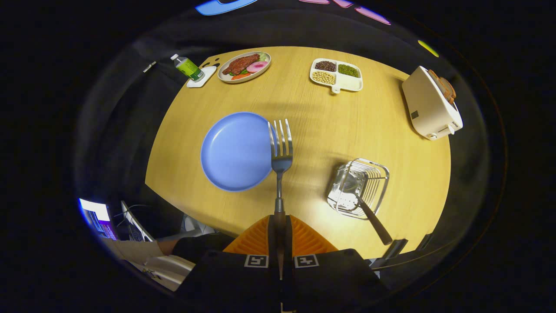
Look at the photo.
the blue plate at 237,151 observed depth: 333 millimetres
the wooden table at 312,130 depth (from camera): 316 millimetres
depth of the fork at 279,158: 166 millimetres
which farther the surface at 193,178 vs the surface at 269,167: the surface at 193,178
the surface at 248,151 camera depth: 328 millimetres
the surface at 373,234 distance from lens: 241 millimetres
